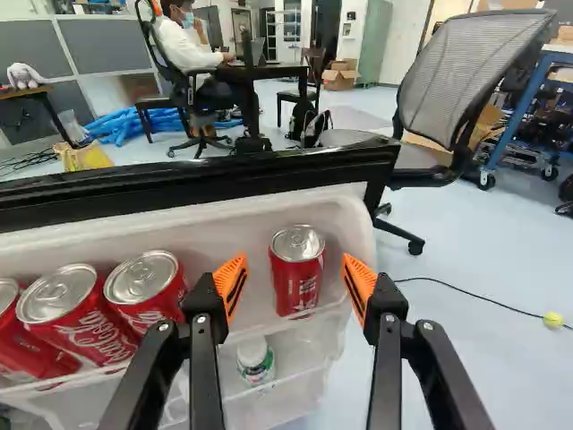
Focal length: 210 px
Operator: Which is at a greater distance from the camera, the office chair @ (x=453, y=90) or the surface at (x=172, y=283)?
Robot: The office chair @ (x=453, y=90), it's more distant.
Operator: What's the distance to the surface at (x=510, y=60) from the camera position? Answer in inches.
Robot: I'd estimate 25.0 in.
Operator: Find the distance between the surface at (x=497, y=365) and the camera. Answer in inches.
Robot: Approximately 30.6 in.
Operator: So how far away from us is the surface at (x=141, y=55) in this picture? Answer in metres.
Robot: Approximately 2.696 m.
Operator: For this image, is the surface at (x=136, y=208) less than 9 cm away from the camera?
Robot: Nope
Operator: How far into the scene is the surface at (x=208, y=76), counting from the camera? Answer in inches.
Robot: Roughly 69.7 in.
